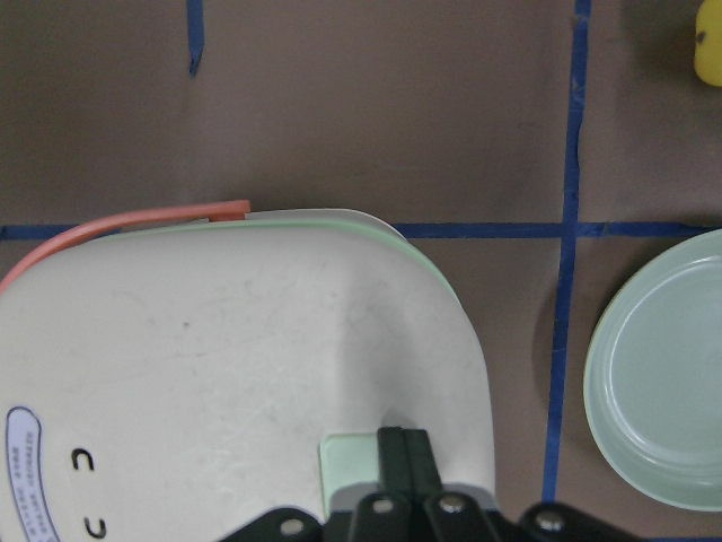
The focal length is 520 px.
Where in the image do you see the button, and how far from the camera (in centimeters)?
(353,461), 17.2 centimeters

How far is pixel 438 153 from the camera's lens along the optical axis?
34.1 cm

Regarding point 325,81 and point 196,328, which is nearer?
point 196,328

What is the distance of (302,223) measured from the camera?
190mm

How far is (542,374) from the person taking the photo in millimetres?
369

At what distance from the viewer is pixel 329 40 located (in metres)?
0.328

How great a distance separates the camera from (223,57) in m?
0.330

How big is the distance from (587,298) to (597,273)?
0.018 metres

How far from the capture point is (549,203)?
0.347 meters

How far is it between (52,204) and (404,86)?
246mm

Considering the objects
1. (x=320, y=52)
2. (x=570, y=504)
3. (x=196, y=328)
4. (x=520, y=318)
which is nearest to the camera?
(x=196, y=328)

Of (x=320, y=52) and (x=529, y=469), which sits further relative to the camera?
(x=529, y=469)

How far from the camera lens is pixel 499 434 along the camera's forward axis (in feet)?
1.240

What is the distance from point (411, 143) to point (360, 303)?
0.194 meters

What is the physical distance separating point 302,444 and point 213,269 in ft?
0.218

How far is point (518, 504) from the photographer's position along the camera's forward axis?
38.8cm

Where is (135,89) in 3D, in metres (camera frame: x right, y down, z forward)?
(-0.149, -0.114, 0.334)

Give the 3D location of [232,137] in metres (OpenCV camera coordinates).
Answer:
(-0.088, -0.085, 0.339)
